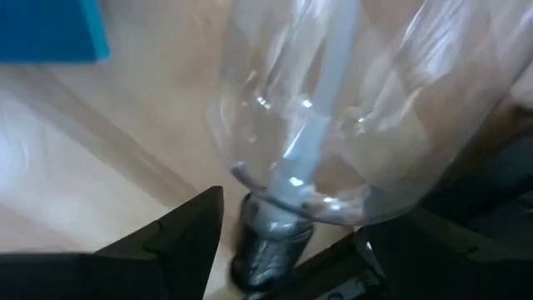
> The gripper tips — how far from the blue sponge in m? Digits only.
0.095
